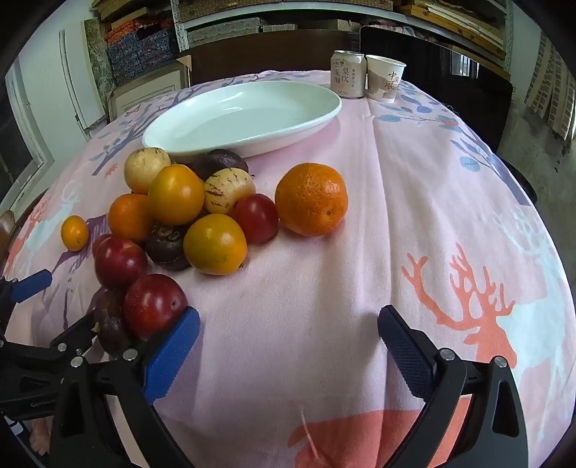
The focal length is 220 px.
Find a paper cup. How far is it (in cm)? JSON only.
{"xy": [385, 72], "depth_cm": 25.9}
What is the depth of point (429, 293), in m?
0.12
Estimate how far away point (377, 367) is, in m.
0.10
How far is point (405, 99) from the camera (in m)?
0.30
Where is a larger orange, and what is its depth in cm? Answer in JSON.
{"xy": [310, 197], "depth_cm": 12.4}
